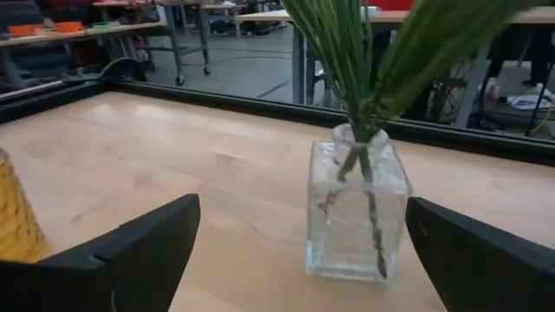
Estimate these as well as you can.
Operator: depth from camera for the spot at (343, 90)
Report lengths in centimeters. Number only.
Robot: 14.4
Operator: depth from camera for the spot at (76, 165)
Report lengths in centimeters. Number only.
Robot: 30.3
Operator: depth from camera for the spot at (495, 263)
Report lengths in centimeters. Number only.
Robot: 6.8
Operator: depth from camera for the spot at (47, 145)
Report lengths in centimeters. Number only.
Robot: 34.6
Operator: depth from camera for the spot at (114, 31)
Report lengths in centimeters. Number only.
Robot: 261.5
Operator: depth from camera for the spot at (345, 147)
Report lengths in centimeters. Number only.
Robot: 14.8
